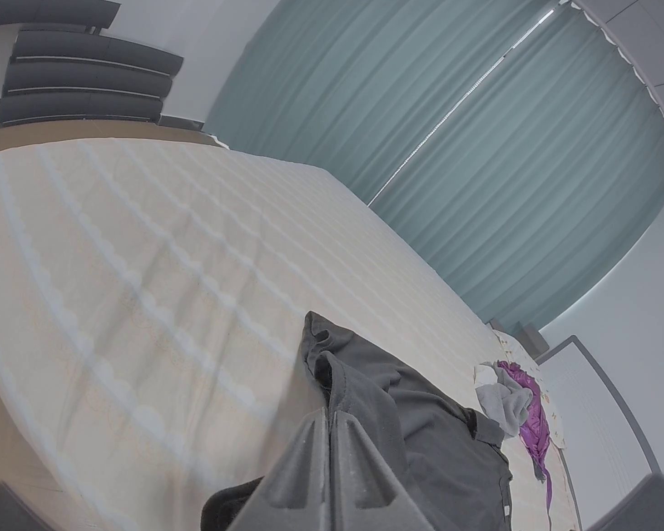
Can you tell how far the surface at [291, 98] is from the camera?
159.9 centimetres.
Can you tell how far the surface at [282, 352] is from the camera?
26.3 centimetres.
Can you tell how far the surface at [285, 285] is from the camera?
35.7 centimetres.
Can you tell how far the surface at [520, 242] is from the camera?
140.4 centimetres.
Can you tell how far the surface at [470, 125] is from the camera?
130.1 centimetres.
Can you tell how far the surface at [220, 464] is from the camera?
13.6 centimetres.
